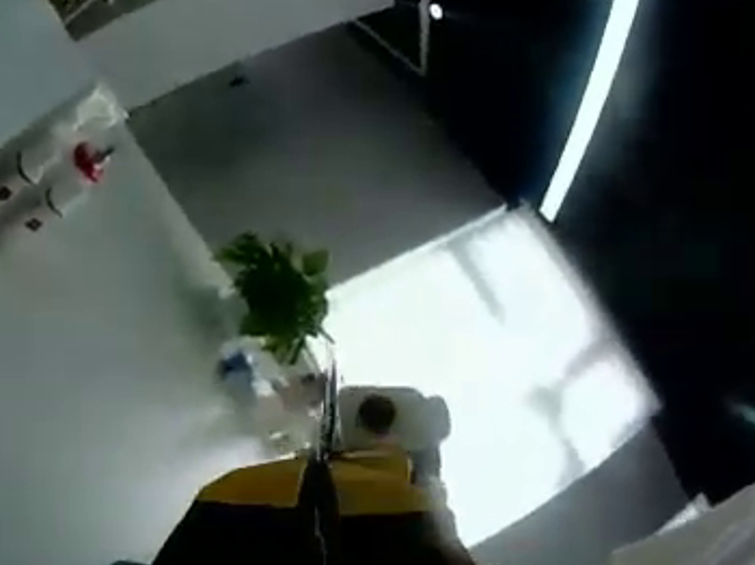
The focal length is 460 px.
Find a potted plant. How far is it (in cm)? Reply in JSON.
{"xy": [279, 283], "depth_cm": 121.1}
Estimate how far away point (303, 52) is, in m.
3.64
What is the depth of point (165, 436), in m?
0.60
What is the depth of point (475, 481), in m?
2.17
